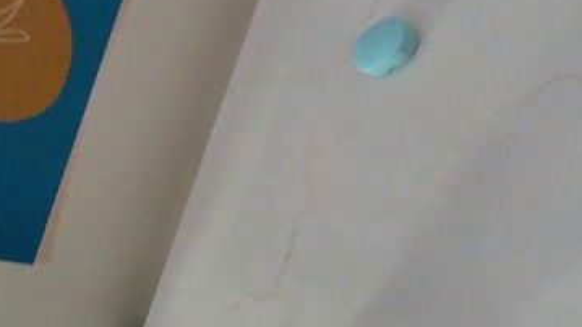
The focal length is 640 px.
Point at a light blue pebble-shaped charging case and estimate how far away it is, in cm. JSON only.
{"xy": [386, 47], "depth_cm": 55.5}
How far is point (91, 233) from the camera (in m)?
0.759
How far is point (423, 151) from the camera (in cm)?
53.2
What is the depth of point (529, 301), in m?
0.442
